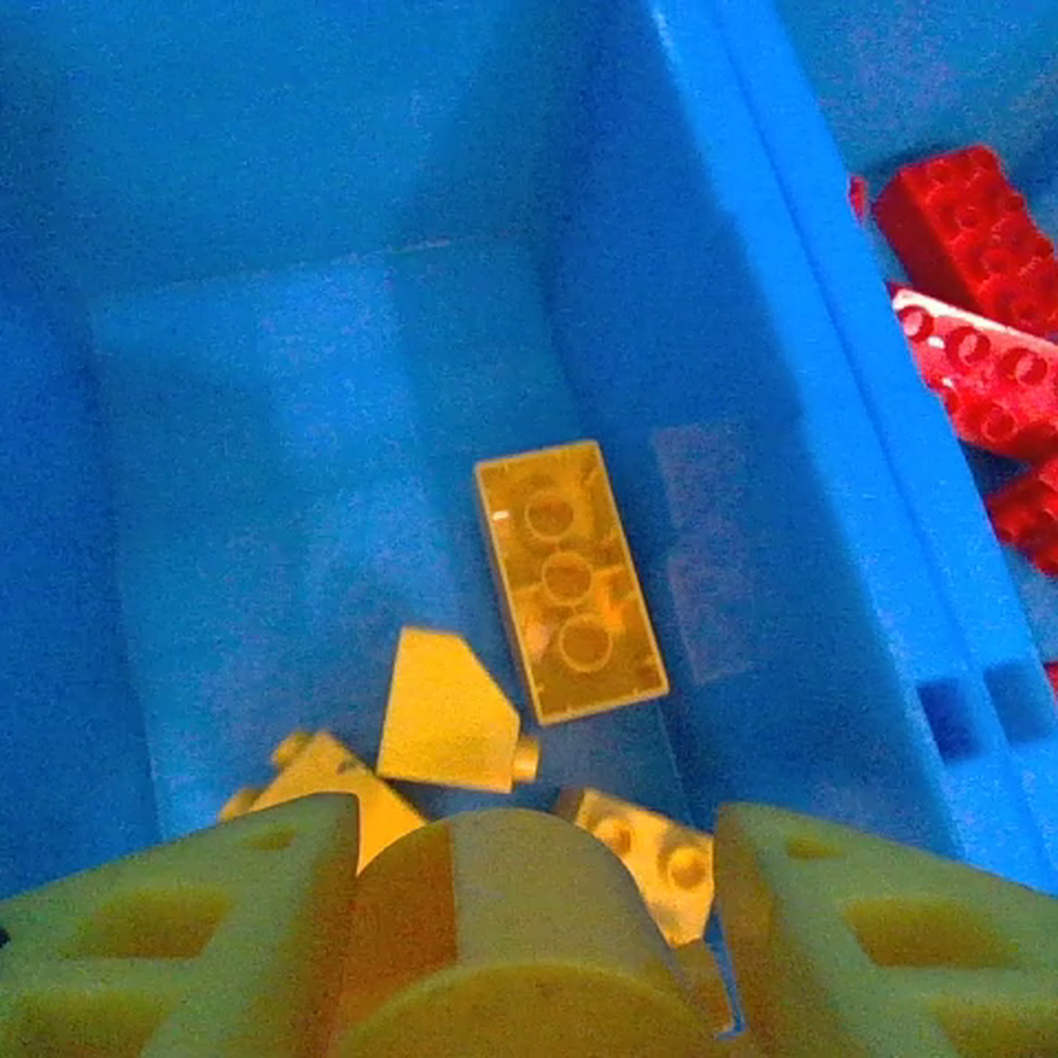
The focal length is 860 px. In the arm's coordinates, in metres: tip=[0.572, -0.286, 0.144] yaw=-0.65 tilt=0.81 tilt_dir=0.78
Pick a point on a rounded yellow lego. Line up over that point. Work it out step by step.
Rounded yellow lego: at (505, 929)
Spot straight below the gripper: (536, 843)
Error right in the picture ≈ -0.005 m
Error up in the picture ≈ -0.006 m
Picture right, in the arm's axes = (cos(yaw), sin(yaw)) = (cos(-0.65), sin(-0.65)) = (0.796, -0.605)
Picture up, in the arm's axes = (-sin(yaw), cos(yaw)) = (0.605, 0.796)
Move = error right × picture right + error up × picture up = -0.005 × (0.796, -0.605) + (-0.006) × (0.605, 0.796) = (-0.008, -0.002) m
Target = tip + move = (0.572, -0.286) + (-0.008, -0.002) = (0.564, -0.288) m
Length of the move = √((-0.008)² + (-0.002)²) = 0.008 m
Lined up already (within 0.02 m)? 0.008 < 0.02, so yes
